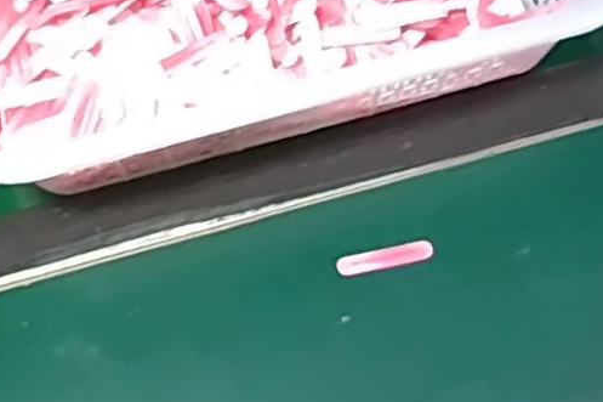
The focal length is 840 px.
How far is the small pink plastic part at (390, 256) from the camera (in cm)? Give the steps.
Opposite edges: (336, 269), (434, 248)
True size ≈ 5.3 cm
Apparent size = √((434 − 336)² + (269 − 248)²) = 100 px
Distance from the camera = focal length × true size / apparent size = 840 × 5.3 / 100 = 44.5 cm
